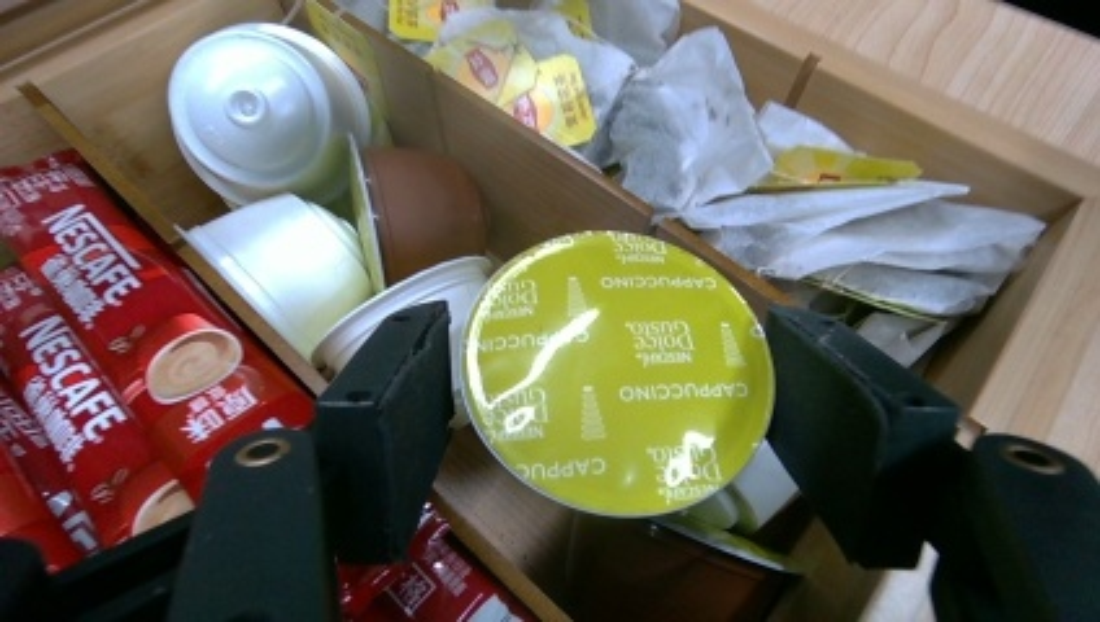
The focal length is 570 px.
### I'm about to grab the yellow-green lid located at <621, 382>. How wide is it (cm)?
A grasp on the yellow-green lid located at <621, 382> requires a jaw opening of about 4.6 centimeters.

